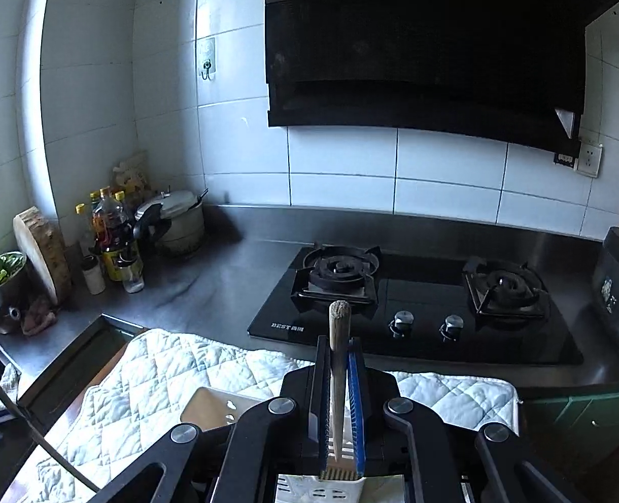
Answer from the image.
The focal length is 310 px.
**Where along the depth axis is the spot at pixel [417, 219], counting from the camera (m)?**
0.886 m

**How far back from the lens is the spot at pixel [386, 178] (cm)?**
88.7 cm

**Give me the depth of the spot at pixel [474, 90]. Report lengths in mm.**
629 mm

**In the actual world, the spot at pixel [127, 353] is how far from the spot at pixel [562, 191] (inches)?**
48.6 in

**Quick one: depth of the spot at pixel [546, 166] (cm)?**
70.5 cm

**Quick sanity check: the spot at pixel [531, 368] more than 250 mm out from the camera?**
Yes

